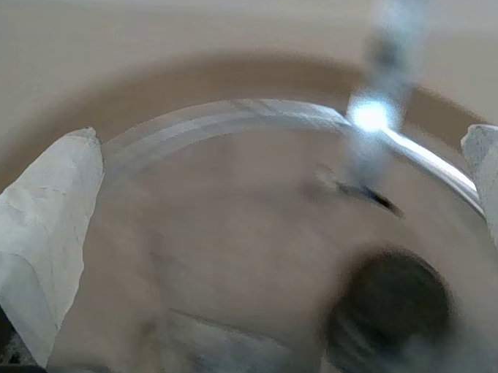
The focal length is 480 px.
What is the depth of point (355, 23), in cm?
29.0
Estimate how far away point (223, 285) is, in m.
0.196
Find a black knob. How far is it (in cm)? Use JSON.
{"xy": [388, 308], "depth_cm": 17.1}
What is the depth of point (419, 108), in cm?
25.5
